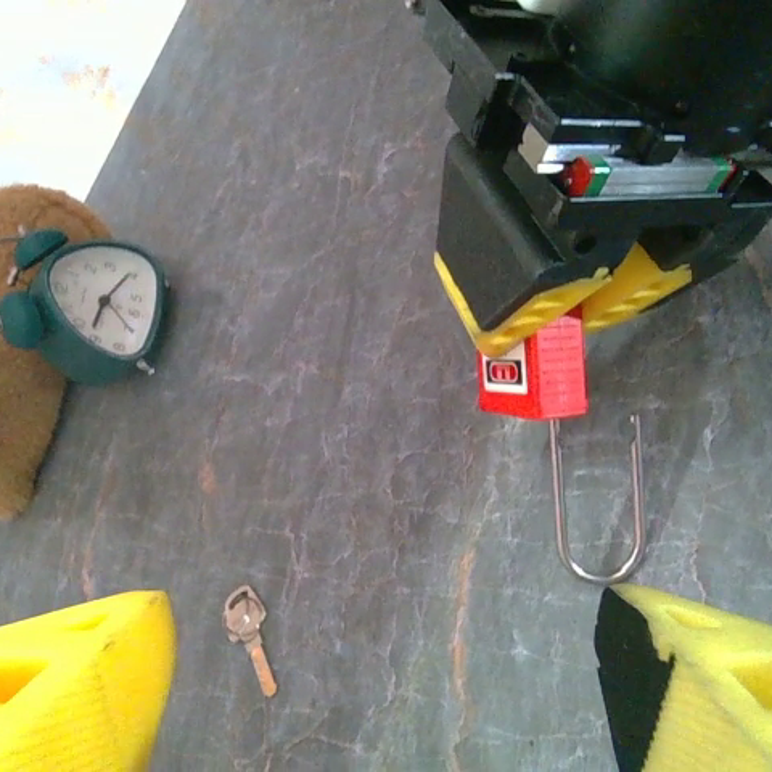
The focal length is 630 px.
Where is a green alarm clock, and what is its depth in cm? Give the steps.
Pixel: (89, 312)
Endpoints: (54, 363), (77, 243)
Size in pixels = sqrt((77 - 54)^2 + (363 - 243)^2) = 122 px
Real size ≈ 7.6 cm
Depth = focal length * real size / size in pixels = 630 * 7.6 / 122 = 39.2 cm
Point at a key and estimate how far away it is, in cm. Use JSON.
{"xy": [242, 611], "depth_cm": 30.4}
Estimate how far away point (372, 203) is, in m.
0.353
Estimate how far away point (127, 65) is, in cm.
60.3
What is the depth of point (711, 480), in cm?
20.7
